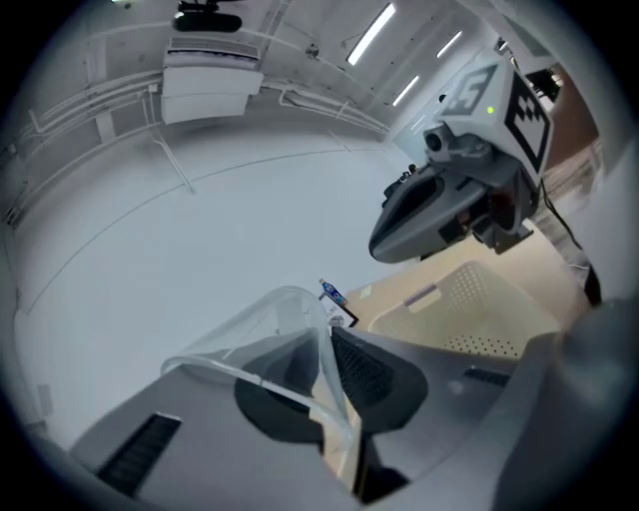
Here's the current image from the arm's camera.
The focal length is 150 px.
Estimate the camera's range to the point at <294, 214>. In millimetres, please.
1103 millimetres
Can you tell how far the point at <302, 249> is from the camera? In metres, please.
1.016 metres
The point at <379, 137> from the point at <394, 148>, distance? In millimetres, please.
654 millimetres
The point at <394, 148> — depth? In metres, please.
4.292 metres
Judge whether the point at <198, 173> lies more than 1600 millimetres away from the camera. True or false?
False
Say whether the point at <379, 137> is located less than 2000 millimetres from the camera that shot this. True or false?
False
